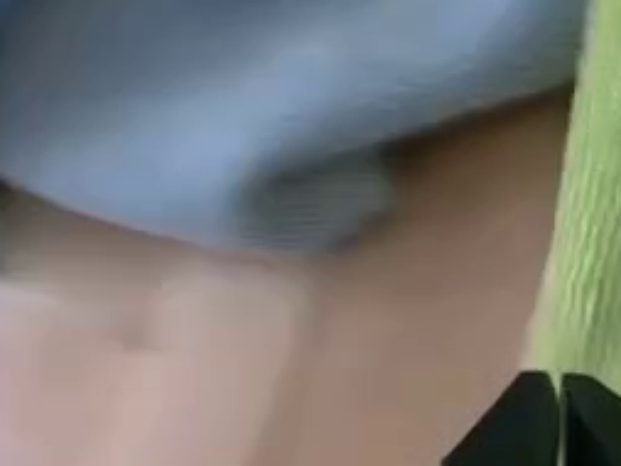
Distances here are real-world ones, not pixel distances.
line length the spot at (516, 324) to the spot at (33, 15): 117mm.
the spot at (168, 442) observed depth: 192mm.
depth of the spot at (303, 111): 159mm.
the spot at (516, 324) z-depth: 162mm.
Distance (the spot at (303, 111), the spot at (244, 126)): 12mm.
